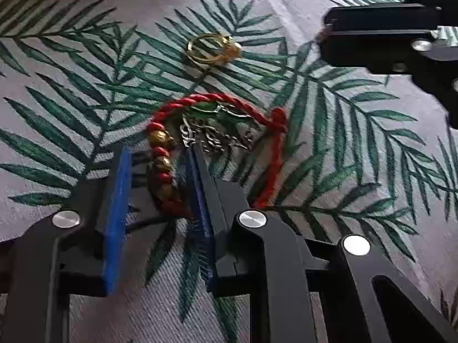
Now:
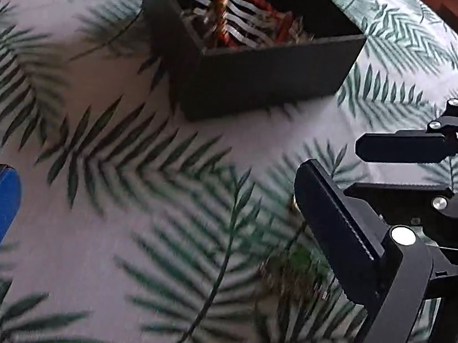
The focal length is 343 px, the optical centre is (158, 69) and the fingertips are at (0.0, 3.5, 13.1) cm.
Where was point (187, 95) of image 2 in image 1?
out of view
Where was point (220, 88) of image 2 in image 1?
out of view
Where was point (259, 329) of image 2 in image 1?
[154, 196]
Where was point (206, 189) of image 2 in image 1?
[86, 47]
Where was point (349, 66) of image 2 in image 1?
out of view
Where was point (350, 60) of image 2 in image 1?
out of view
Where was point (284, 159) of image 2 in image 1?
[176, 13]
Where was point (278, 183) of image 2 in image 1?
[169, 36]
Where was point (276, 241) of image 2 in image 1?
[168, 93]
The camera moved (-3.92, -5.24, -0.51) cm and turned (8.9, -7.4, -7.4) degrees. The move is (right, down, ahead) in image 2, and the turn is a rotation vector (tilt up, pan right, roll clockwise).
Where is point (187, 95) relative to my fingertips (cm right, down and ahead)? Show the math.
Same point in image 1: out of view, so can't triangulate
Depth: about 19.7 cm
Right of the camera = (x - centre x) * depth / focal length = (187 - 158) * 19.7 / 343 = 1.7 cm
Down from the camera = (y - centre y) * depth / focal length = (95 - 69) * 19.7 / 343 = 1.5 cm
From the fingertips = (right, down, depth) - fingertips = (1.7, 1.5, 19.7) - (0.0, 3.5, 13.1) = (1.7, -2.0, 6.6) cm
Between the fingers? no
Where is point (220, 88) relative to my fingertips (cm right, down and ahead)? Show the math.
Same point in image 1: out of view, so can't triangulate
Depth: about 19.0 cm
Right of the camera = (x - centre x) * depth / focal length = (220 - 158) * 19.0 / 343 = 3.4 cm
Down from the camera = (y - centre y) * depth / focal length = (88 - 69) * 19.0 / 343 = 1.1 cm
From the fingertips = (right, down, depth) - fingertips = (3.4, 1.1, 19.0) - (0.0, 3.5, 13.1) = (3.4, -2.4, 5.9) cm
Between the fingers? no
